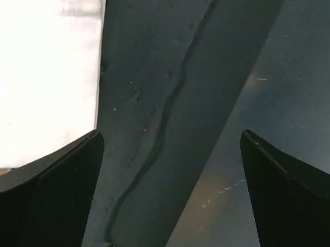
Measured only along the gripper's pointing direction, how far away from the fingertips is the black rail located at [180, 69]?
In the gripper's forward direction, the gap from the tips to the black rail located at [180, 69] measures 0.072 metres.
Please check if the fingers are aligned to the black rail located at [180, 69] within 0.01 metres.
No.
